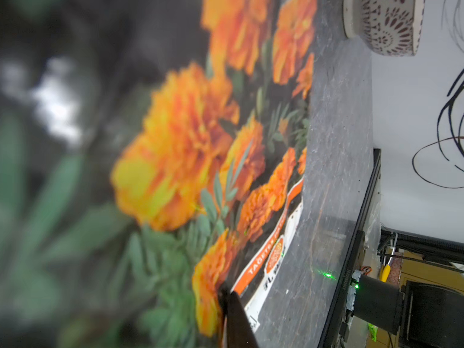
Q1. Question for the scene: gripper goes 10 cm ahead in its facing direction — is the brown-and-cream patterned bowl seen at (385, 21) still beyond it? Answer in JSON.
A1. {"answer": true}

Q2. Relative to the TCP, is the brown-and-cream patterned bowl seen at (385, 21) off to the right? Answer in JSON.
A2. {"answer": true}

